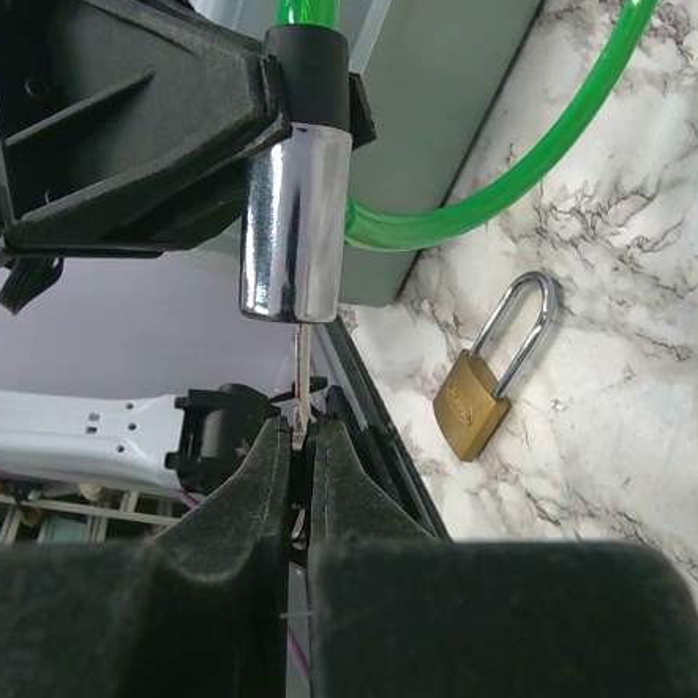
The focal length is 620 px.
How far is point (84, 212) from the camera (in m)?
0.146
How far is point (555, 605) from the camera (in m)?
0.033
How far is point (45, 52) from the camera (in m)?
0.160
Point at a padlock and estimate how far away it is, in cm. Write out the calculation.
Pixel: (471, 403)
Edges: (450, 442), (545, 275)
Size in the image = sqrt((545 - 450)^2 + (442 - 275)^2) = 192 px
True size ≈ 11.4 cm
Depth = focal length * true size / size in the image = 620 * 11.4 / 192 = 36.8 cm
